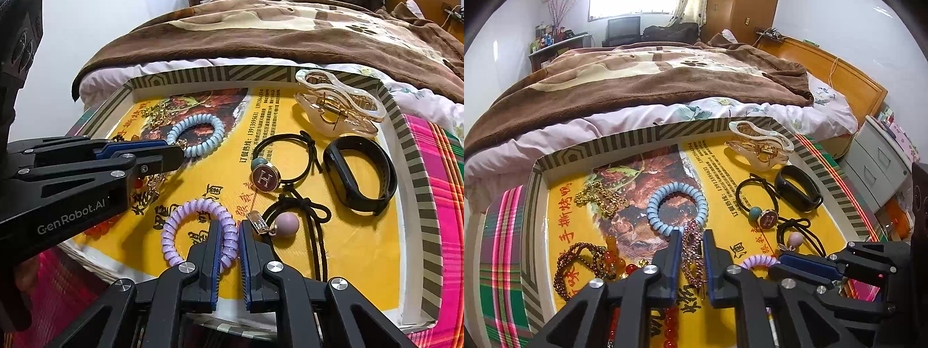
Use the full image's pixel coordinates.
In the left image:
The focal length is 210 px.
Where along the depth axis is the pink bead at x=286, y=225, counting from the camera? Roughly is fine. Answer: 0.12 m
